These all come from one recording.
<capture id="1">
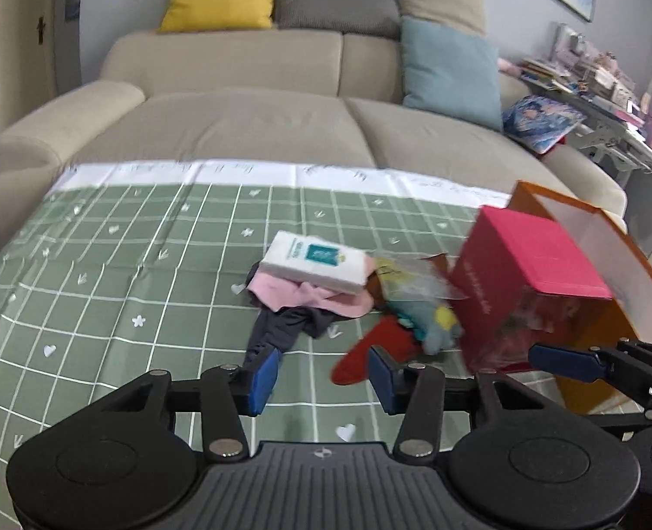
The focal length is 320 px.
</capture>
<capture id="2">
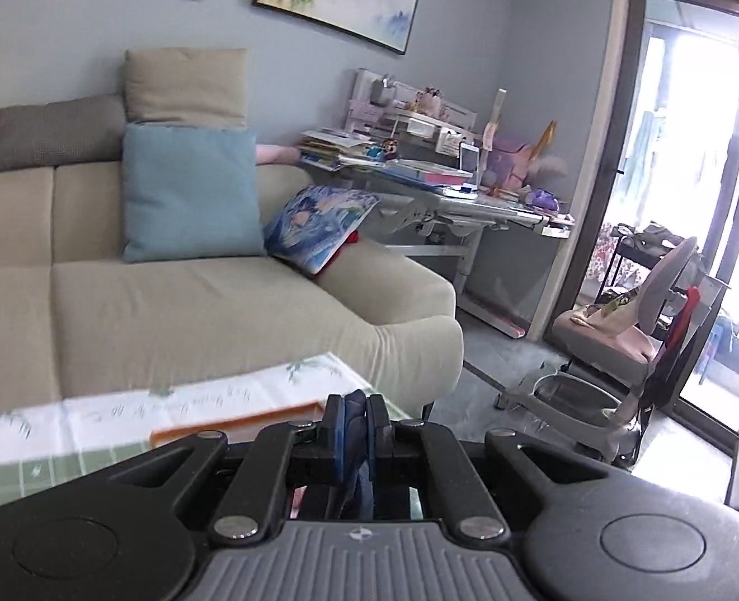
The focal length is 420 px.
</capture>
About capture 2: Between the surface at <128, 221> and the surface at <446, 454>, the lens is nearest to the surface at <446, 454>.
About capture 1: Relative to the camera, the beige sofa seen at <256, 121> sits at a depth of 68.2 cm.
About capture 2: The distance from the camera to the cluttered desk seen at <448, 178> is 124.7 cm.
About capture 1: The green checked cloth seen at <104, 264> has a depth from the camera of 30.8 cm.
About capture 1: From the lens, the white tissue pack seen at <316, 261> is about 31.2 cm away.
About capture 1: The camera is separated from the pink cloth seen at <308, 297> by 28.8 cm.
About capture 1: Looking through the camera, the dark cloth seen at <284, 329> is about 27.3 cm away.
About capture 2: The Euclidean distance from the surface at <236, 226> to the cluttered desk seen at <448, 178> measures 65.5 cm.
